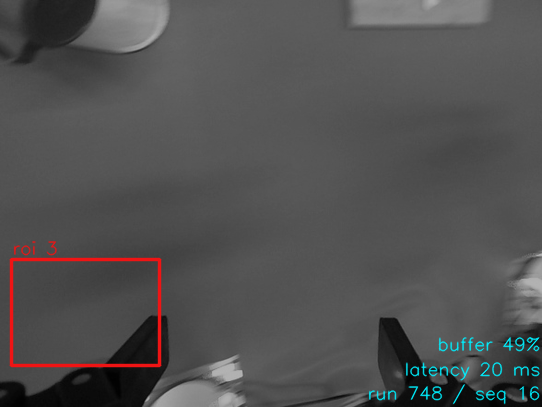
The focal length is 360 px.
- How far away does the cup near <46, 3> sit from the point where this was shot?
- 36.7 centimeters
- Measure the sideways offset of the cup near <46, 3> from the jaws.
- left: 25.0 centimeters
